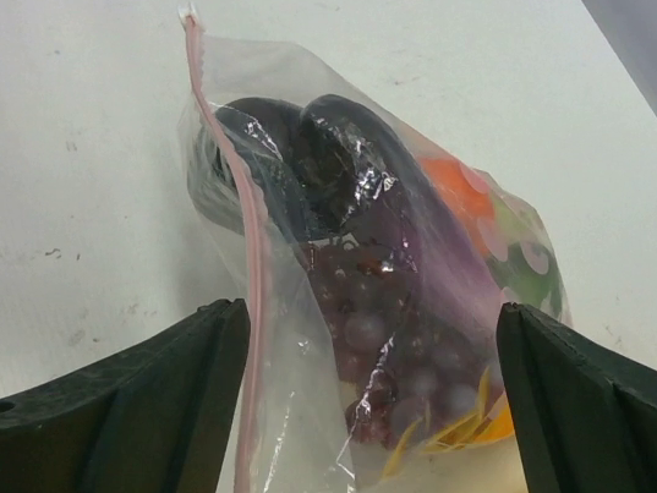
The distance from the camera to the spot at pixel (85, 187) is 15.6in.
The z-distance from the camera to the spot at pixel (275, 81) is 18.0in.
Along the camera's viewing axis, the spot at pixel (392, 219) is 8.4in out.
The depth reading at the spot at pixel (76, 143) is 16.0in.
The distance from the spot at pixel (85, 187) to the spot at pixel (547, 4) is 20.4in.
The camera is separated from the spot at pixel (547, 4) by 23.0in.
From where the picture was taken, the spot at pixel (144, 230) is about 15.4in away.
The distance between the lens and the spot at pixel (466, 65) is 20.4in.
